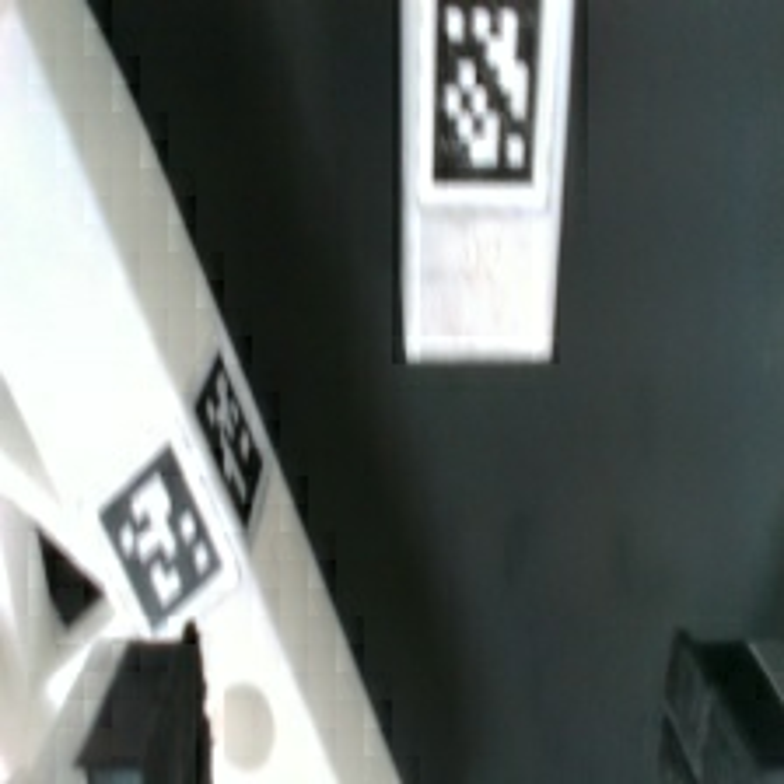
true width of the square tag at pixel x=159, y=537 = 1.8 cm
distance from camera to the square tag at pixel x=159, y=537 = 12.1 cm
